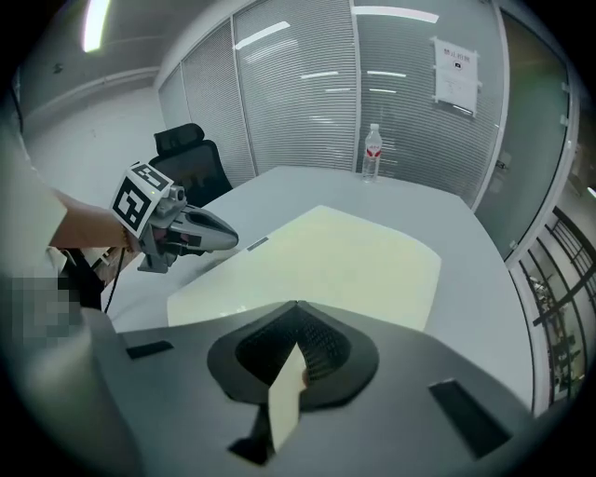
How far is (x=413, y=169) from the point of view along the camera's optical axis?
0.822 metres

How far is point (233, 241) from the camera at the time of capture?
0.214 meters

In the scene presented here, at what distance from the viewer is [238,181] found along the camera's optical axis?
5.473 ft

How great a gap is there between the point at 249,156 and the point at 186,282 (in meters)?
1.515

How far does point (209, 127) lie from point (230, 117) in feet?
1.380

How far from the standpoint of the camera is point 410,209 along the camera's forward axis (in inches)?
14.55

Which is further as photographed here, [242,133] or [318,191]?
[242,133]

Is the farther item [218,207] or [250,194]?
[250,194]

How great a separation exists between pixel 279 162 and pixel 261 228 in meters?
1.166

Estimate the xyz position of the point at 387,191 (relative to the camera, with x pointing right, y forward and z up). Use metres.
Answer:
(0.332, 0.462, 0.163)

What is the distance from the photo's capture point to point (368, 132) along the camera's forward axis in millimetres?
827

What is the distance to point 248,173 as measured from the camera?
1.523 metres

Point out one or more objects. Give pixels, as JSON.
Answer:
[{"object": "clear bottle", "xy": [372, 151]}]

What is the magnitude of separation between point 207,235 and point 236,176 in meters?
1.764

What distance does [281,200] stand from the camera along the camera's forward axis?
1.470 feet

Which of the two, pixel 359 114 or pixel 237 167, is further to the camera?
pixel 237 167

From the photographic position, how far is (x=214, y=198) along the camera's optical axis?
0.874 meters

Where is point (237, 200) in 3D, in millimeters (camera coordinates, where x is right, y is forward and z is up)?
(-222, 482, 126)
